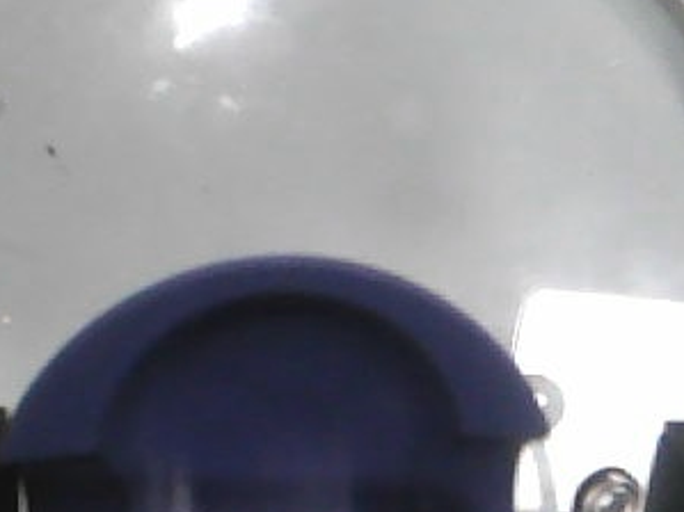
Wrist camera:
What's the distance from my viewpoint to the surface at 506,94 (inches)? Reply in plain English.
Along the camera's viewing axis, the surface at 506,94 is 6.5 inches out.
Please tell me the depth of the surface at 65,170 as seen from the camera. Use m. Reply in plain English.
From the viewpoint of this photo, the surface at 65,170 is 0.160 metres away.
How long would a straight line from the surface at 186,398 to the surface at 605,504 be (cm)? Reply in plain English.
Going straight from the surface at 186,398 to the surface at 605,504 covers 7.7 centimetres.
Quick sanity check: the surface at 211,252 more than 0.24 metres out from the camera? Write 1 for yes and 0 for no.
0
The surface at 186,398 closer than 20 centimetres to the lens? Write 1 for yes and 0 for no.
1
